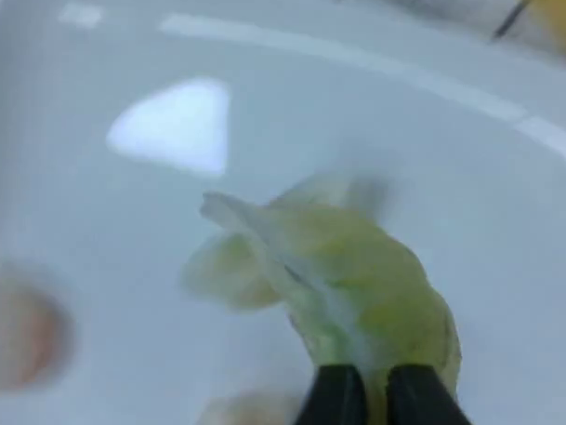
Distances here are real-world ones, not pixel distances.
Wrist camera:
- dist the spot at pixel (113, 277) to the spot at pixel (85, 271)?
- About 10 mm
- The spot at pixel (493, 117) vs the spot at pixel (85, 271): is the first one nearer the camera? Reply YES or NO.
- YES
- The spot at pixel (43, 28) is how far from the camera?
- About 272 mm
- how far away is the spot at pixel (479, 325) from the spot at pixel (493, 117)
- About 64 mm
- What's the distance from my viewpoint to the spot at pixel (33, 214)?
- About 286 mm
